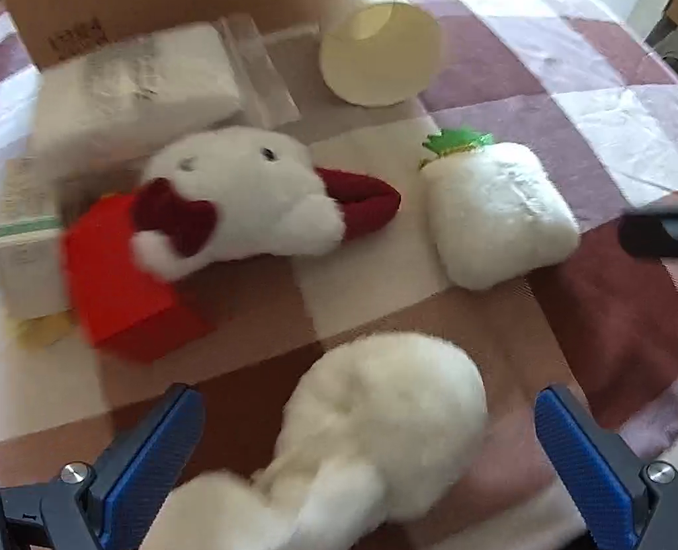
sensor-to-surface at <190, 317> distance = 13.9 centimetres
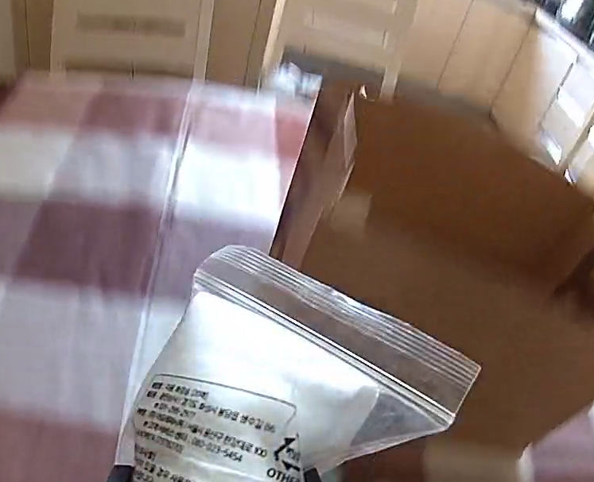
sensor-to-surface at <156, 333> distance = 32.4 centimetres
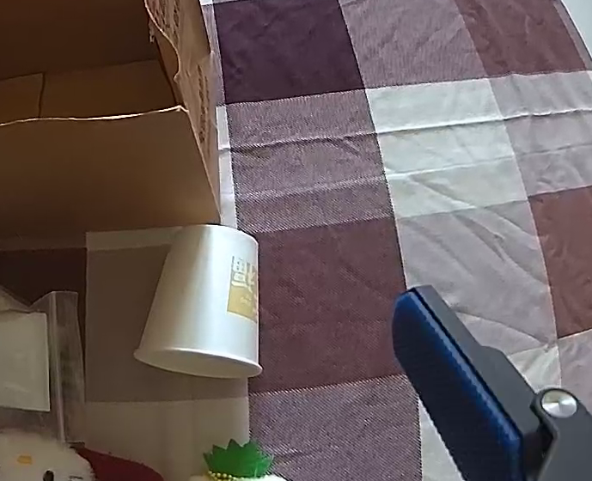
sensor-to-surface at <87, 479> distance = 26.9 centimetres
